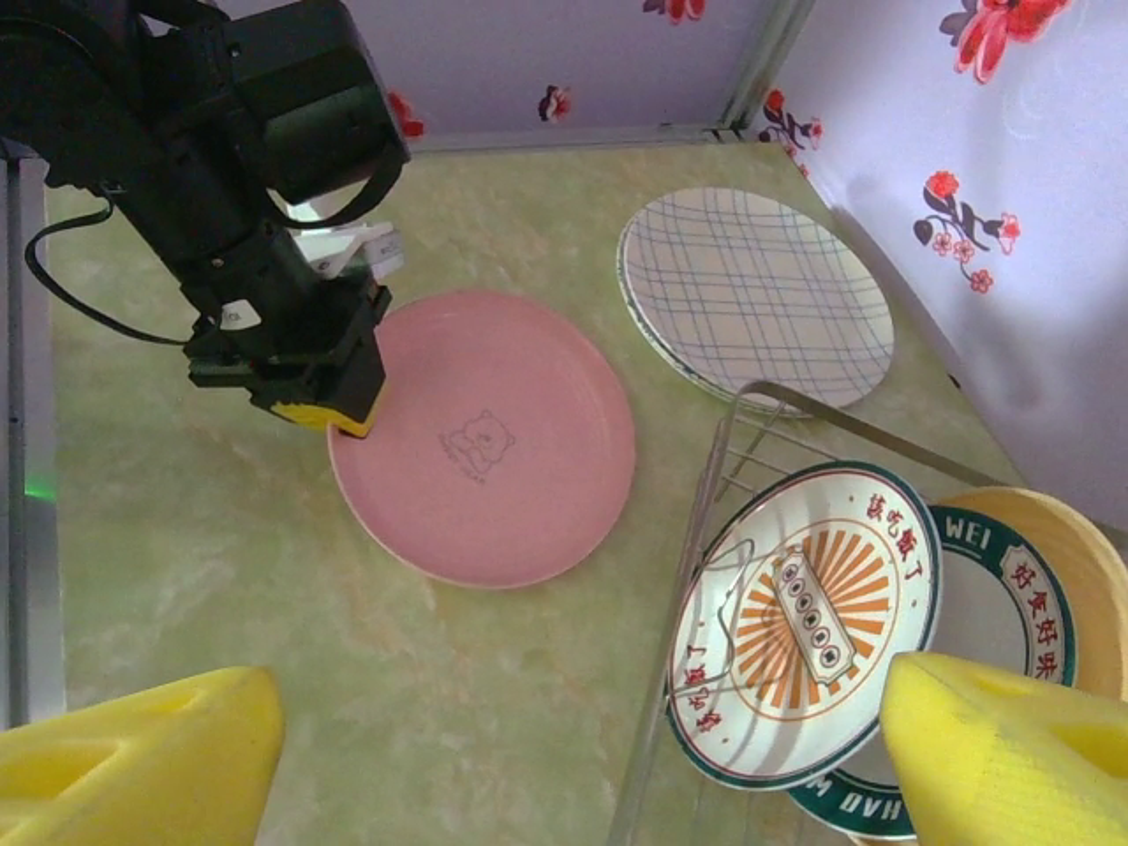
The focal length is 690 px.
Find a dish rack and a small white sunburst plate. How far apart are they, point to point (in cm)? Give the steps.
Dish rack: at (672, 806), depth ≈ 38.7 cm
Small white sunburst plate: at (794, 626), depth ≈ 35.9 cm
Gap across the image ≈ 12.6 cm
Depth gap = 38.7 - 35.9 = 2.8 cm
Distance = √(gap across the image² + depth gap²) = √(12.6² + 2.8²) = 12.9 cm
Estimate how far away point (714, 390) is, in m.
0.538
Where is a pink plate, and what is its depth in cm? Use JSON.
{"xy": [490, 471], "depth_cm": 45.8}
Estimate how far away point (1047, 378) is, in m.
0.557
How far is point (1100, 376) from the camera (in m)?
0.521
